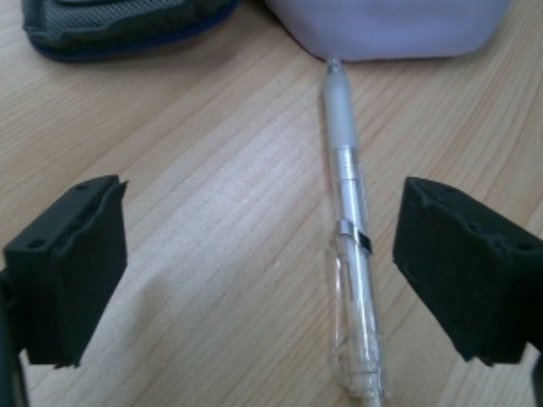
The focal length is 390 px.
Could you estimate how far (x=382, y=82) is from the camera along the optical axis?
18.4 centimetres

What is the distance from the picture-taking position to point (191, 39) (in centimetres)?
18.0

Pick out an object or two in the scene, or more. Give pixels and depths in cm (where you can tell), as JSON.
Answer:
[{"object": "clear pen", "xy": [349, 213]}, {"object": "open lilac pencil case", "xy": [393, 23], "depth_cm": 17.1}]

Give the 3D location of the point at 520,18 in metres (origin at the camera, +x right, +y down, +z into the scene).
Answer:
(0.135, -0.101, 0.221)

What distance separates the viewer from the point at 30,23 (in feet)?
0.52

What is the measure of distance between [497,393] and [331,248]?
0.07 m

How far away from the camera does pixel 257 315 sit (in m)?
0.13

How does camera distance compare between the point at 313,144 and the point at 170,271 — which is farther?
the point at 313,144

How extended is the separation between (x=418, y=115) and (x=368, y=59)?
0.114 feet

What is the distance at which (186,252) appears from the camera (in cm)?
13.4

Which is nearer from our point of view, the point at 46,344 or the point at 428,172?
the point at 46,344

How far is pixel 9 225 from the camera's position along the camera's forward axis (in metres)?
0.13

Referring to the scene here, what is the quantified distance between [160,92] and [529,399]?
17.4 cm

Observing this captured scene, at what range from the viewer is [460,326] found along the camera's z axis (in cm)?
8.4

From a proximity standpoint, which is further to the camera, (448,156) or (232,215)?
(448,156)

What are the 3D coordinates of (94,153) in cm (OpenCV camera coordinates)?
(-7.0, -2.0, 14.6)

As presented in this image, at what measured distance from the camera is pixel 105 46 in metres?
0.15

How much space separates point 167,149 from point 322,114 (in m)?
0.07
